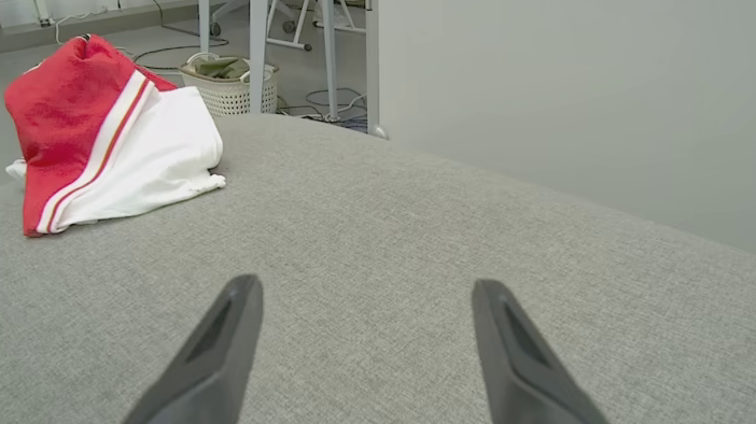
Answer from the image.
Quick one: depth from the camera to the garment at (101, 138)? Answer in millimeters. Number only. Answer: 402
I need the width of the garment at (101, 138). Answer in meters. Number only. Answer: 0.144
